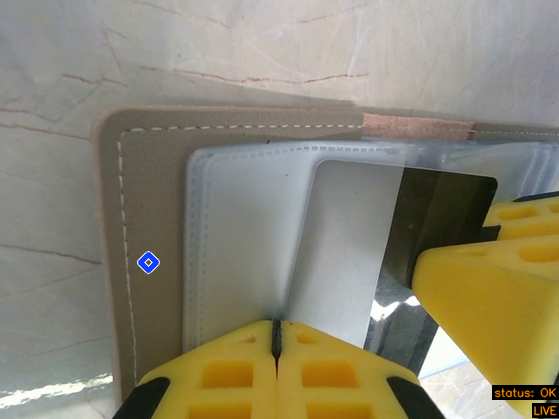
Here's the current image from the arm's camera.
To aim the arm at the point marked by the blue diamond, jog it 3 centimetres left and 3 centimetres up.
